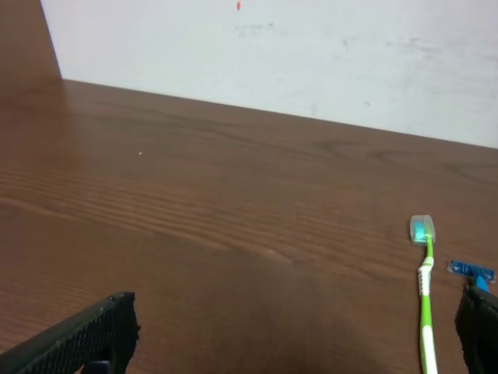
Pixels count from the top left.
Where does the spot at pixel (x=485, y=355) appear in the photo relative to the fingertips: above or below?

Below

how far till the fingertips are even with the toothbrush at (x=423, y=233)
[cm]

Approximately 22.8 centimeters

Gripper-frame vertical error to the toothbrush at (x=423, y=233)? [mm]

127 millimeters down

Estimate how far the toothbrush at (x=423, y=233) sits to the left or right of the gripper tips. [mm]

140 millimeters to the right

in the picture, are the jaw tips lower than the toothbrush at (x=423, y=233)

Yes

